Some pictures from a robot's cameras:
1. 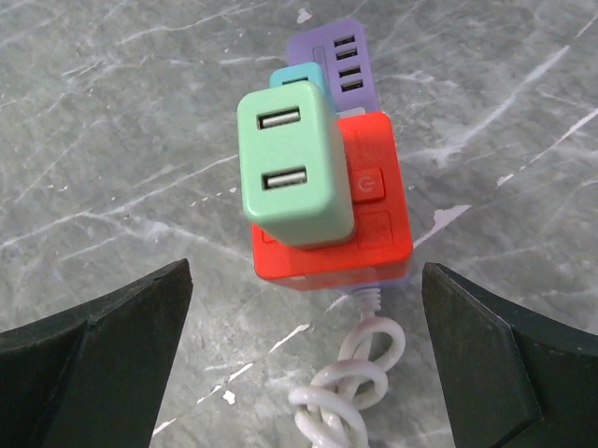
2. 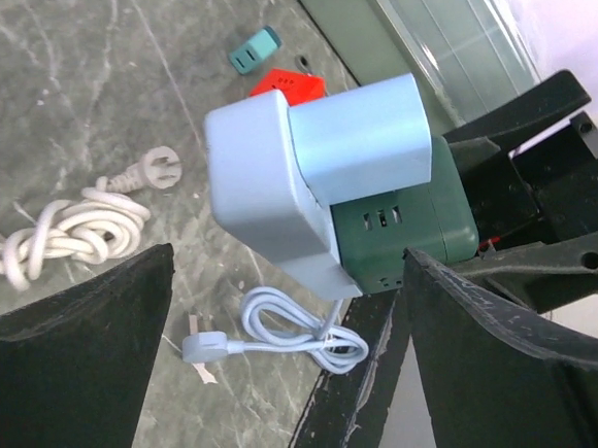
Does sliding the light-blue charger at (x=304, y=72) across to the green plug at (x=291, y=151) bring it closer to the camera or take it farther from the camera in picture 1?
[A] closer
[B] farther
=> [A]
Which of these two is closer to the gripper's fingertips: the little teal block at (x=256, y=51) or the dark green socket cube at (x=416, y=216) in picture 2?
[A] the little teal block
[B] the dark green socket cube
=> [B]
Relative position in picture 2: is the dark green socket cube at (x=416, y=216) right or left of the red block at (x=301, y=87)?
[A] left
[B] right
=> [B]
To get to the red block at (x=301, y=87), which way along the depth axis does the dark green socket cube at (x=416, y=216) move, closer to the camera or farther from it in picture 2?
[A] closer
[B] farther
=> [B]
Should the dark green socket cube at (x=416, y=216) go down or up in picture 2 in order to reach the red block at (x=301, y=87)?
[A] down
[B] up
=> [B]
